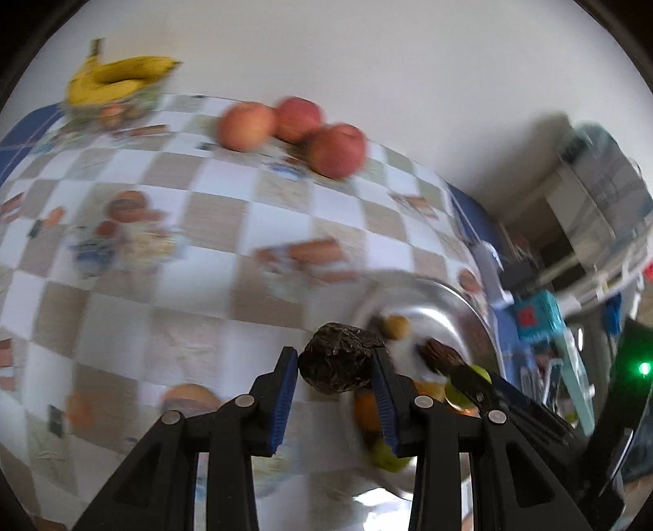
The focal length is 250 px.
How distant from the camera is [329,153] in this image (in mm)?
277

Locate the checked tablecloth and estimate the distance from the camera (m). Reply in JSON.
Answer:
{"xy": [204, 245], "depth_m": 0.204}

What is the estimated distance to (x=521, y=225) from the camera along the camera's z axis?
21.35 inches

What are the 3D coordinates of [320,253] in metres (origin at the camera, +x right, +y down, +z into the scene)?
(-0.010, -0.034, 0.248)

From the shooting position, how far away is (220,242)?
211 millimetres

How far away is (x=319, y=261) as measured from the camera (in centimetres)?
24.4

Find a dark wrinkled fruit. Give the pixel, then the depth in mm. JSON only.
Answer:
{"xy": [341, 358], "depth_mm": 109}

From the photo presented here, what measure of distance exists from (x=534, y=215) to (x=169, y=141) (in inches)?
32.20

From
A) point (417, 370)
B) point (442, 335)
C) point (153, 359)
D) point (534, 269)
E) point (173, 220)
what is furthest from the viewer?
point (534, 269)

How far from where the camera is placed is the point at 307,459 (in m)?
0.16

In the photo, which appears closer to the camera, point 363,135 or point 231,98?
point 363,135

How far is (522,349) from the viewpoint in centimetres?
36.0

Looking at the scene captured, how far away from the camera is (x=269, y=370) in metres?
0.19

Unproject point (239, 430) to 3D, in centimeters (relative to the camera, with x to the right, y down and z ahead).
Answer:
(-2.7, 4.2, 6.1)

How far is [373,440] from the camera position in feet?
0.56

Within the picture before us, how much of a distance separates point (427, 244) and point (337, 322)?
0.599ft

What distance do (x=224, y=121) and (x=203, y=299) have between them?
8.40 inches

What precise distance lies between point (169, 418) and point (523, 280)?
0.44 meters

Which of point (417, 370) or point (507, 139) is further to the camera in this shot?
point (507, 139)
